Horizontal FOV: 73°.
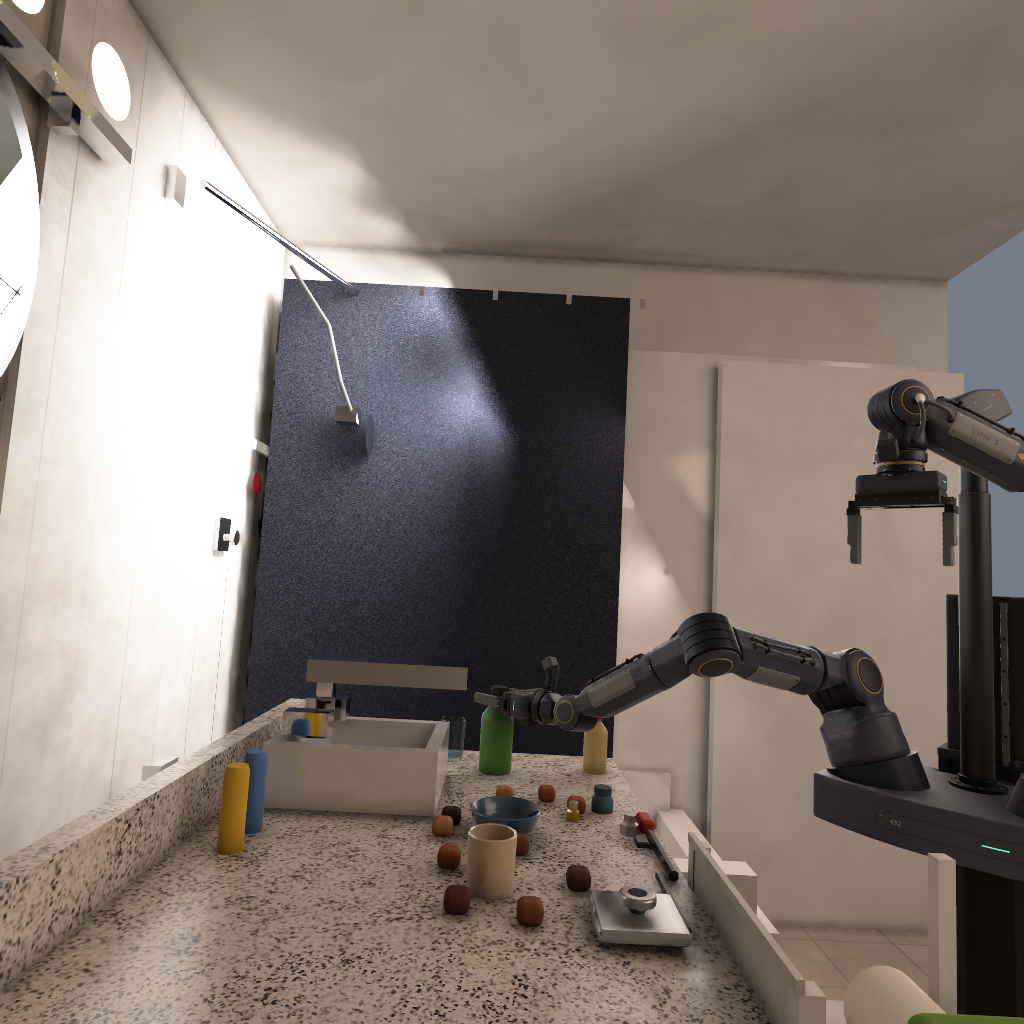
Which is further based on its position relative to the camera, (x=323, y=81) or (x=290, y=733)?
(x=323, y=81)

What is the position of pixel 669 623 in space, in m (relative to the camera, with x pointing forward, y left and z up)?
(2.805, -0.643, -0.455)

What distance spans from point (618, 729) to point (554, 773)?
1.349 m

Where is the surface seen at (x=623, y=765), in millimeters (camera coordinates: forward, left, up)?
(2748, -446, -1014)

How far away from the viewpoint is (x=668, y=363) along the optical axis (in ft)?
9.552

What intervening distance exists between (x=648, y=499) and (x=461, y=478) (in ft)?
2.567

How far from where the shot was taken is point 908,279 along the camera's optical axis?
3065 mm

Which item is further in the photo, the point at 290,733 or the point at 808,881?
the point at 808,881

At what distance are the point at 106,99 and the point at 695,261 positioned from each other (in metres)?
2.265

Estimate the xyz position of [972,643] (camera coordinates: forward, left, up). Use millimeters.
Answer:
(1244, -834, -238)

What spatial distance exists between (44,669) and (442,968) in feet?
4.353

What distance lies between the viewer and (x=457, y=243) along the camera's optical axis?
9.713 ft

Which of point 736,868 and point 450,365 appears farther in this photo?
point 450,365

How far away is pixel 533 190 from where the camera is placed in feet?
8.291

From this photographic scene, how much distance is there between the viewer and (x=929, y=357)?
3.032 meters

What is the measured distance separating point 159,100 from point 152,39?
0.480 ft

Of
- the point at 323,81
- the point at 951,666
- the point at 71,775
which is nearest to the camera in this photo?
the point at 951,666

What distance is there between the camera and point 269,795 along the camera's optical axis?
117.1 cm

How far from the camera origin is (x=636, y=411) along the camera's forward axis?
288.9 cm

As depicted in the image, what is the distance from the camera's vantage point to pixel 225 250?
2.431 meters

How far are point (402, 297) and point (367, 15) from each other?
1.099 metres

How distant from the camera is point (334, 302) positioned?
109.63 inches

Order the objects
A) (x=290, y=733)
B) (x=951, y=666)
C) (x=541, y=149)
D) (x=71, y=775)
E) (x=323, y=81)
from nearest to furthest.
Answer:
(x=290, y=733) < (x=951, y=666) < (x=71, y=775) < (x=323, y=81) < (x=541, y=149)
